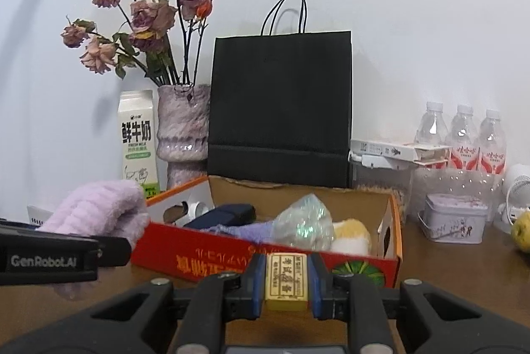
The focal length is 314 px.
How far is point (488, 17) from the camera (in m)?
0.452
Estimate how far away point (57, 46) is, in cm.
74.2
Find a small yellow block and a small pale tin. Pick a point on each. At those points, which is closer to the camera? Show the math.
Small yellow block: at (287, 280), depth ≈ 10.8 cm
Small pale tin: at (453, 219), depth ≈ 44.1 cm
Comparison: 10.8 < 44.1
Answer: small yellow block
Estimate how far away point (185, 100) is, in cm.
53.3
